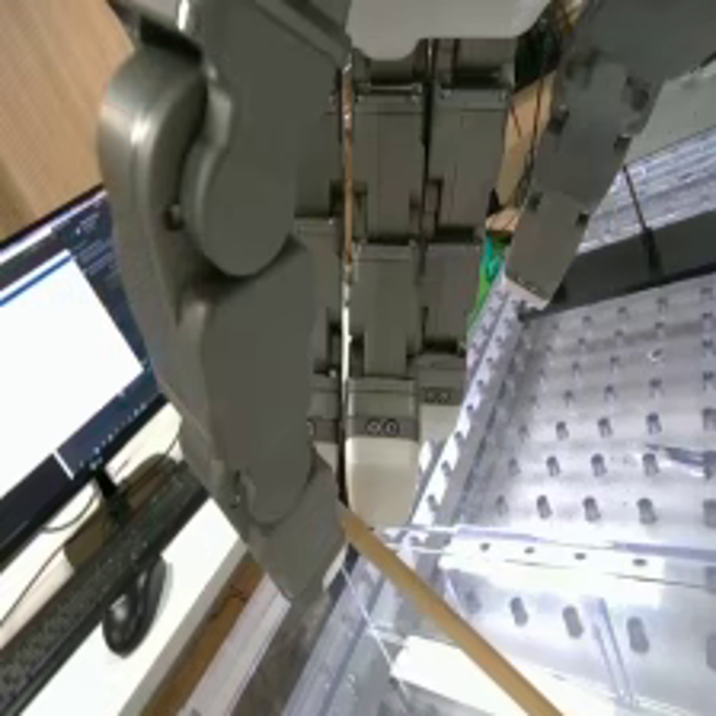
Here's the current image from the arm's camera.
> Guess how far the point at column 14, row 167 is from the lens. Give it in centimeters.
I'd estimate 200.7cm.
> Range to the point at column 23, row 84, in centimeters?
Close to 206.8cm.
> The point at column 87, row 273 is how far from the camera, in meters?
Estimated at 0.801m.
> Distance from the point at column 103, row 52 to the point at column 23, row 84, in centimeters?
Around 41.9cm, point to point.
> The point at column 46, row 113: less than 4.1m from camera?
yes
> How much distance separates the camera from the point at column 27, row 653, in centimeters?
It's roughly 57.3cm from the lens.
